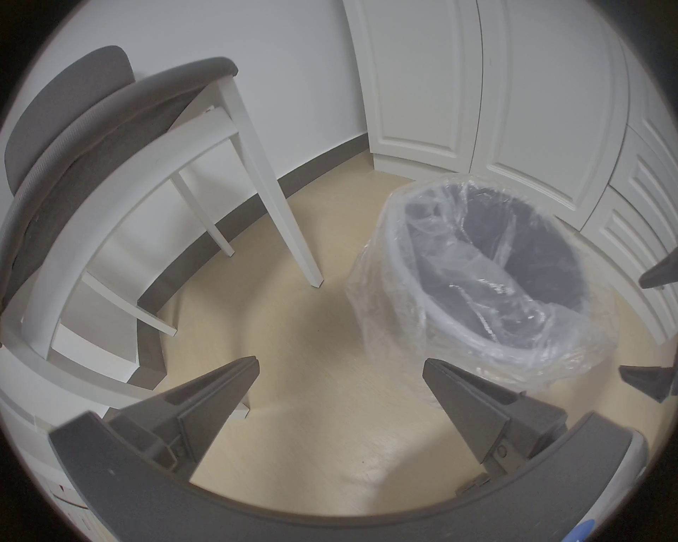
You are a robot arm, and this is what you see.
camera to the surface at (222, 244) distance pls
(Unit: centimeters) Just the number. 55
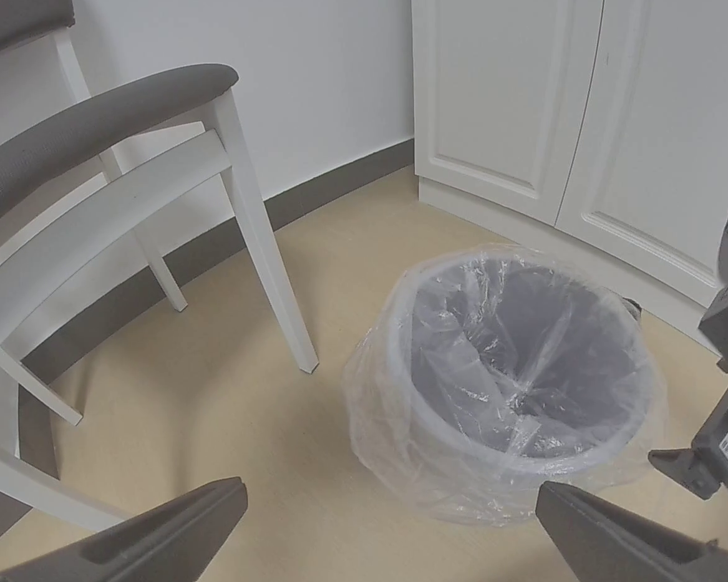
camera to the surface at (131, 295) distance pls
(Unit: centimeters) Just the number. 66
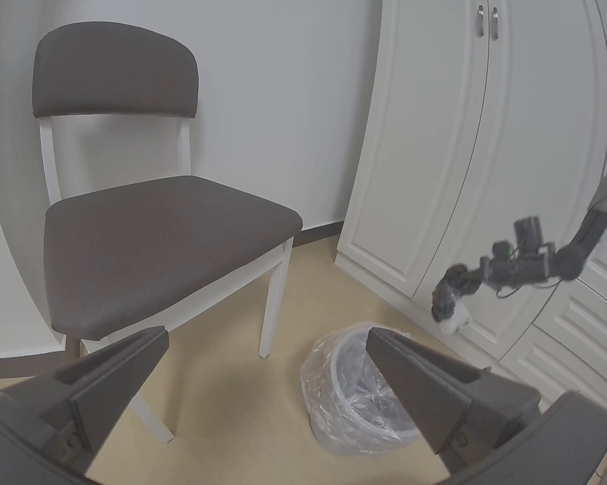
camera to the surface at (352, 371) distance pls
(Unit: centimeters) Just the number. 42
